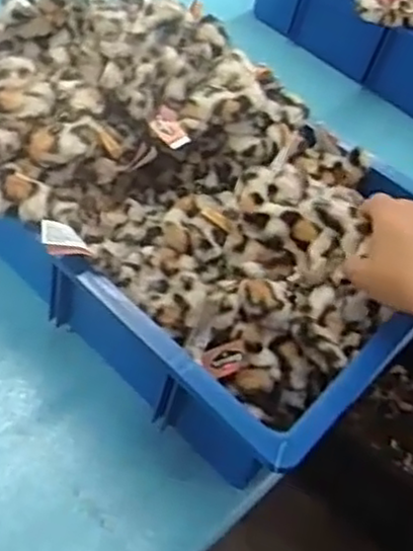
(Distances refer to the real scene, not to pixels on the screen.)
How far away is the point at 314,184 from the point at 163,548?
33.7cm

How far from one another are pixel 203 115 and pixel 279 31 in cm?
43.4

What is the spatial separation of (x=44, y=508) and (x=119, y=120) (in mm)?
337

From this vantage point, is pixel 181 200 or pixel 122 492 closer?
pixel 122 492

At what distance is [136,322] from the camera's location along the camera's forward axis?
50.7 centimetres

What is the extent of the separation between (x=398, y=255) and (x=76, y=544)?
310 mm

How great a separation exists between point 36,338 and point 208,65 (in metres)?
0.299

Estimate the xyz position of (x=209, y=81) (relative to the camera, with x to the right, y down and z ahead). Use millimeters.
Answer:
(3, -183, 642)

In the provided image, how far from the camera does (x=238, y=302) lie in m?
0.591

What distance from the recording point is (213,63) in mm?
654

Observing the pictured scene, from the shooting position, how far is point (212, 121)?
63.7cm

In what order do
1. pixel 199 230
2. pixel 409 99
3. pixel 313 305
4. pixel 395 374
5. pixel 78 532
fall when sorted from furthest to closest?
pixel 395 374 > pixel 409 99 > pixel 199 230 > pixel 313 305 > pixel 78 532

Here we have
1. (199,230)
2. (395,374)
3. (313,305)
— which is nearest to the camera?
(313,305)

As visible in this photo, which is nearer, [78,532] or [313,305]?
[78,532]

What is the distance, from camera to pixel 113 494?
0.538 metres

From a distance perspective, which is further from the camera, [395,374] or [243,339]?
[395,374]

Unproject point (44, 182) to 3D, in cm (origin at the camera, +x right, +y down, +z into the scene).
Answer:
(-13.3, -7.6, 55.1)

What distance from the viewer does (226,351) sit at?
561 millimetres

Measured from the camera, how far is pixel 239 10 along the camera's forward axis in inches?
39.94

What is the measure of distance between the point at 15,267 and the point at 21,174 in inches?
4.64

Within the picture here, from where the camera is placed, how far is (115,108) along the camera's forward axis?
63.1cm

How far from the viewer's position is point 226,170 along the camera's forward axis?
66.1cm

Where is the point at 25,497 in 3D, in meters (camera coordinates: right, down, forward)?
(-0.135, 0.165, 0.523)
